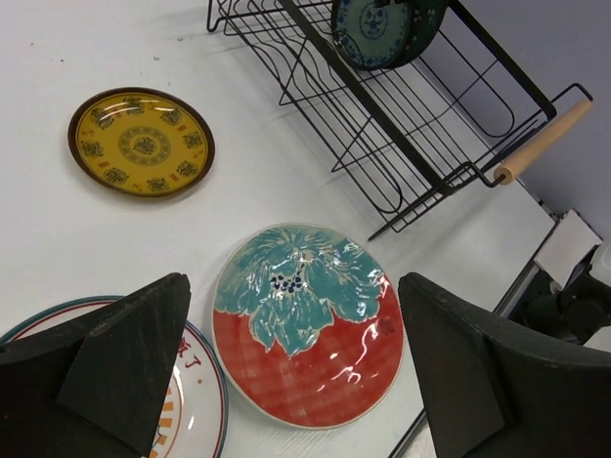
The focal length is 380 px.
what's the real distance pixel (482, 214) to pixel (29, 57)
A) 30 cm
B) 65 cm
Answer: B
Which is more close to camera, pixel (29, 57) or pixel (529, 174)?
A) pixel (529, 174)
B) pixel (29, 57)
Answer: B
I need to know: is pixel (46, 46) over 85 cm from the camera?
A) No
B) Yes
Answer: A
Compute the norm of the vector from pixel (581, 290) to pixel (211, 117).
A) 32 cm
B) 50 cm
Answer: B
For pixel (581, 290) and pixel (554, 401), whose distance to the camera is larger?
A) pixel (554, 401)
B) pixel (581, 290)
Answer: B
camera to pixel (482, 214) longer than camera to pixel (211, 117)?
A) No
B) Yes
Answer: B
